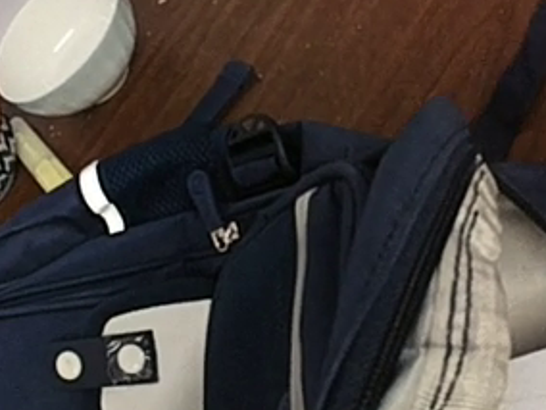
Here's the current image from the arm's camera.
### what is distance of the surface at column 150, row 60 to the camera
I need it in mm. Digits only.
485

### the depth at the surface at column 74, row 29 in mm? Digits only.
448

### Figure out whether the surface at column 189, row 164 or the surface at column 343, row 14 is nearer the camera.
surface at column 189, row 164

